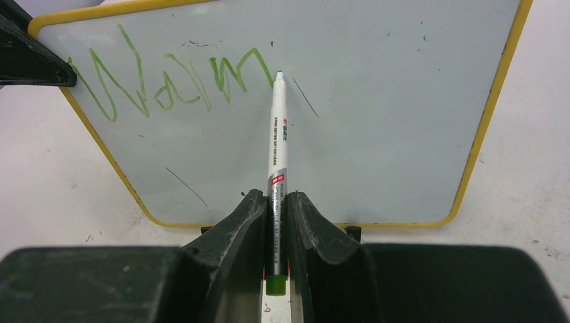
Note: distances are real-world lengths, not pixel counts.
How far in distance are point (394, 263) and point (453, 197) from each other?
0.24m

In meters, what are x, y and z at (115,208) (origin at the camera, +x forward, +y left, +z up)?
(0.363, 0.210, -0.059)

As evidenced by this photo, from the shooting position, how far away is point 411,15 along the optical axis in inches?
6.39

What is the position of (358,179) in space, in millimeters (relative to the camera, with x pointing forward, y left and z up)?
(237, -61, -15)

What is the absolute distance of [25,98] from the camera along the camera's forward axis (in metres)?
0.49

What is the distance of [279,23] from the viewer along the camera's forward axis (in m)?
0.18

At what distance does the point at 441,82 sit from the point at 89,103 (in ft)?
0.85

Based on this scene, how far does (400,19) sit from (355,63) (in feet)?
0.11

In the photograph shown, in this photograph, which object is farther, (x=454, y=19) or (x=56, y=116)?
(x=56, y=116)

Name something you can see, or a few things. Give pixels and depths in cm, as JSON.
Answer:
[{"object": "green writing", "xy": [168, 81], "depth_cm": 21.2}, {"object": "white marker pen", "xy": [277, 149], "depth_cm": 16.2}, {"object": "small rectangular whiteboard", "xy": [376, 121], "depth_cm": 20.4}]

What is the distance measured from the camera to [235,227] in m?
0.09

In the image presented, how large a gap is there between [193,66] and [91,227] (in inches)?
10.90

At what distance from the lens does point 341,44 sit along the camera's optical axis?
0.18 m

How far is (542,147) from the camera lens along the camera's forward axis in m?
0.30

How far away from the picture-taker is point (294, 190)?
0.26 metres

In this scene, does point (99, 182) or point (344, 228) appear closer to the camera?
point (344, 228)

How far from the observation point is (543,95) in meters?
0.33

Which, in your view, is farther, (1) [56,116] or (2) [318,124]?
(1) [56,116]
